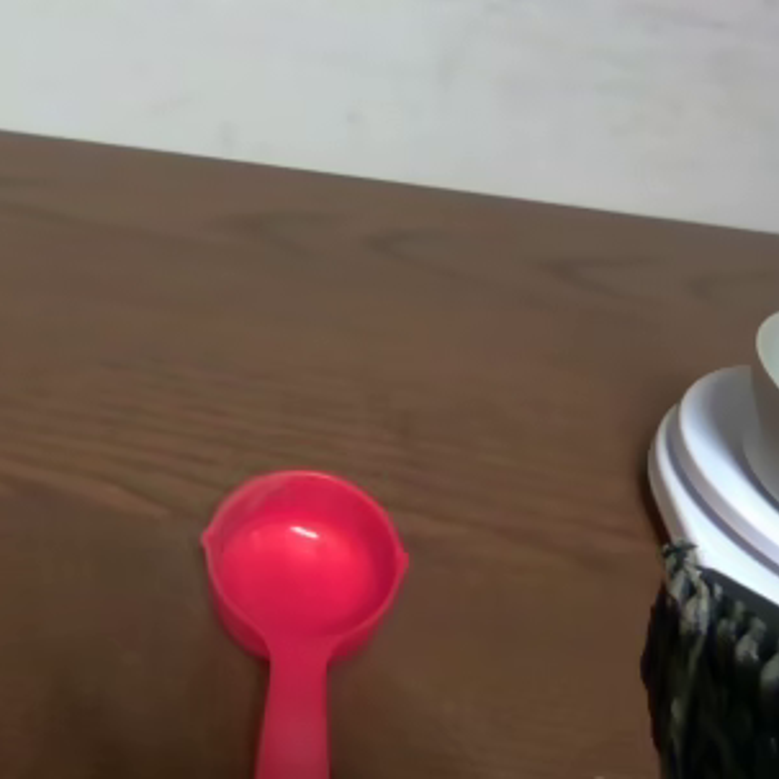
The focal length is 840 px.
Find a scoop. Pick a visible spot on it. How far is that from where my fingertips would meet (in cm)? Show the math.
Where the fingertips would meet: at (263, 613), depth ≈ 9.5 cm
Scoop: at (307, 561), depth ≈ 29.3 cm
Forward = object depth − fingertip depth = 29.3 − 9.5 = 19.8 cm
Right of the fingertips ≈ 1.3 cm
Down from the fingertips ≈ 5.2 cm
Distance = √(forward² + right² + down²) = √(19.8² + 1.3² + 5.2²) = 20.5 cm
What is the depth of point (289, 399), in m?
0.385
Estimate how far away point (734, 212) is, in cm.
60.4
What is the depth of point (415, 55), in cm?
56.2
